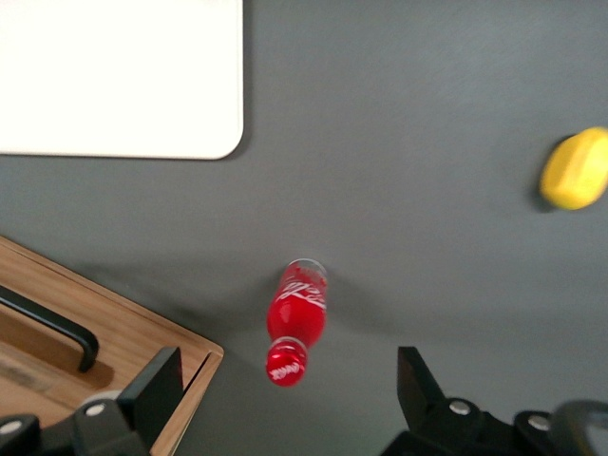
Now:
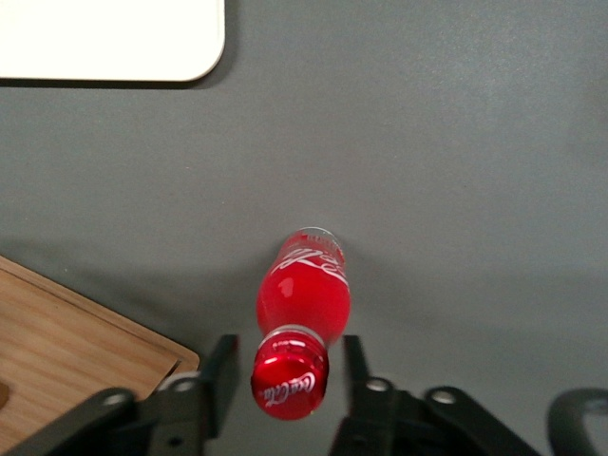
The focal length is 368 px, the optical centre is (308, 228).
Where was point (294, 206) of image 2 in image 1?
[292, 244]
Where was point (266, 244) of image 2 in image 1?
[271, 270]
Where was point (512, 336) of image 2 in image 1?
[449, 338]
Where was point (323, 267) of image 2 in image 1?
[308, 298]
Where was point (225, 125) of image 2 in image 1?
[243, 187]
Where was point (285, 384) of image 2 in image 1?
[283, 368]
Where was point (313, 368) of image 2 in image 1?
[298, 360]
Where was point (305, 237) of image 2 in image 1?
[298, 269]
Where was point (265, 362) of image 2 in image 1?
[273, 356]
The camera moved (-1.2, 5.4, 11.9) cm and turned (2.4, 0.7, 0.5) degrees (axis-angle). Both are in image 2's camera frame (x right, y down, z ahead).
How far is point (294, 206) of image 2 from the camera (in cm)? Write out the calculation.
Same point in image 1: (292, 244)
Lens distortion: small
Corrected for the turn = (292, 244) rotated by (-2.4, -0.7, -0.5) degrees = (288, 260)
Parallax in y = 260 − 206 = 54 px
Pixels from centre = 260 − 228 = 32 px
Depth = (focal length × move down − pixels from centre × move ahead) / parallax = (368 × 5.4 − 32 × 11.9) / 54 = (1987.2 − 380.8) / 54 = 1606.4 / 54 = 29.7 cm
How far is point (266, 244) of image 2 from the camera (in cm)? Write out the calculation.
Same point in image 1: (271, 270)
Lens distortion: small
Corrected for the turn = (271, 270) rotated by (-2.4, -0.7, -0.5) degrees = (267, 286)
Parallax in y = 286 − 244 = 42 px
Pixels from centre = 286 − 228 = 58 px
Depth = (focal length × move down − pixels from centre × move ahead) / parallax = (368 × 5.4 − 58 × 11.9) / 42 = (1987.2 − 690.2) / 42 = 1297 / 42 = 30.9 cm
